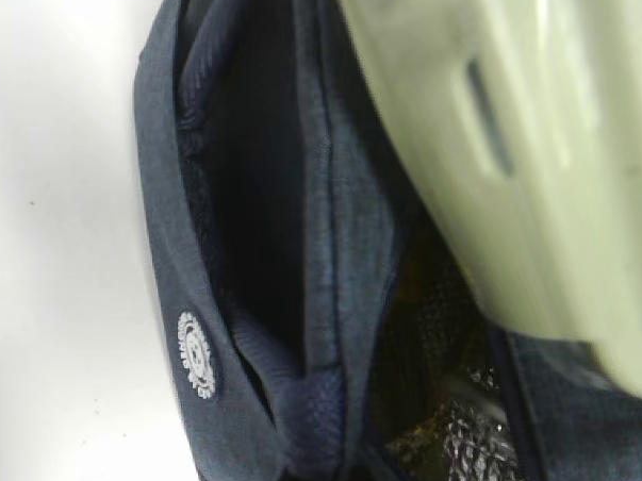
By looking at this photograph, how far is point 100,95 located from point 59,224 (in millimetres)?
71

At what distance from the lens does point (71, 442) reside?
24.5cm

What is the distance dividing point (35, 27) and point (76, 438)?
0.210 meters

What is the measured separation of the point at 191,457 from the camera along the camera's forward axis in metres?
0.253

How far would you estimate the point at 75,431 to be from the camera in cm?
24.6

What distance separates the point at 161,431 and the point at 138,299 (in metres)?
0.064

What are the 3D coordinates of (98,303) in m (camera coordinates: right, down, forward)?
(-0.109, 0.031, 0.257)

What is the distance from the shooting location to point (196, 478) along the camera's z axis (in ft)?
0.826

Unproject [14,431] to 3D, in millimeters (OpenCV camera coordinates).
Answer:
(-140, 87, 241)

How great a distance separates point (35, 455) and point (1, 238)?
10.3cm

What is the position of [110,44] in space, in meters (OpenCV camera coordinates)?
(-0.114, -0.106, 0.281)

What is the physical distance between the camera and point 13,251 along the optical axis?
0.253 metres

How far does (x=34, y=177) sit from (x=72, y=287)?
59 millimetres

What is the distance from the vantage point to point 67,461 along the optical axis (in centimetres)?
24.3

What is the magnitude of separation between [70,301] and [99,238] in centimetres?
3.3

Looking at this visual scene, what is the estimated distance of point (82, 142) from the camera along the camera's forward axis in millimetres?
269

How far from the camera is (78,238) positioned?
260 millimetres

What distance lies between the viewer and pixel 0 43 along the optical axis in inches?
10.59
